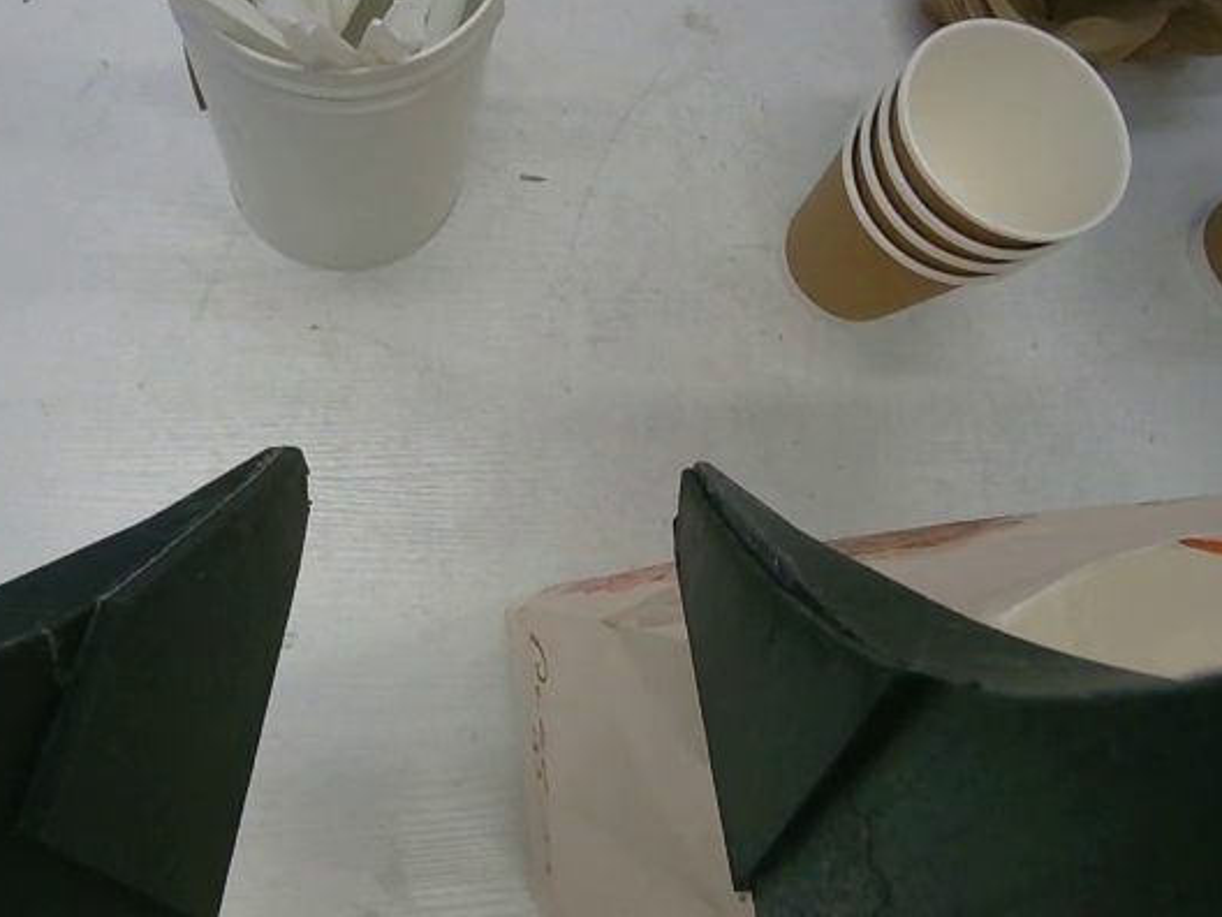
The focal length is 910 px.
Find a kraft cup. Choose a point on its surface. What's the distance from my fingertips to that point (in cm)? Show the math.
Where the fingertips would meet: at (487, 476), depth ≈ 14.9 cm
Kraft cup: at (1010, 130), depth ≈ 33.9 cm
Forward = object depth − fingertip depth = 33.9 − 14.9 = 19.0 cm
Right of the fingertips ≈ 19.0 cm
Down from the fingertips ≈ -10.7 cm
Total distance = √(forward² + right² + down²) = √(19.0² + 19.0² + (-10.7)²) = 28.9 cm
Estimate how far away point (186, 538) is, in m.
0.102
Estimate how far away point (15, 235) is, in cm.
38.7
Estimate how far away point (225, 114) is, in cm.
30.8
